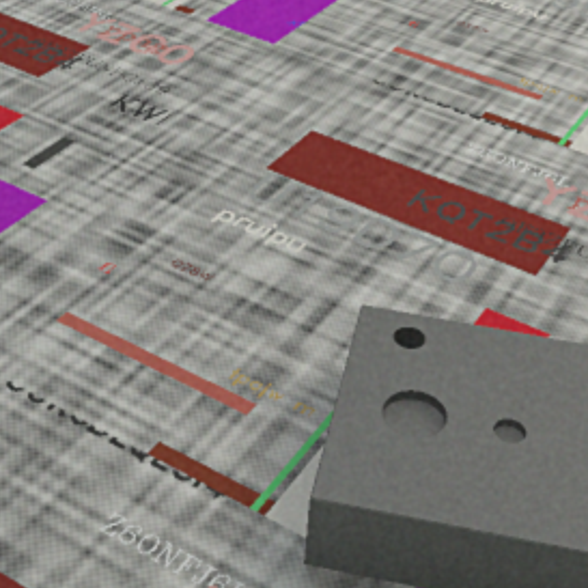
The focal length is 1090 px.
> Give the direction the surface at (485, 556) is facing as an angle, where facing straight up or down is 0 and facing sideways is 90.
about 90 degrees
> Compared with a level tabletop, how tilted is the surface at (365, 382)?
about 0 degrees
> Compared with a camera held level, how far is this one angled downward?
about 40 degrees
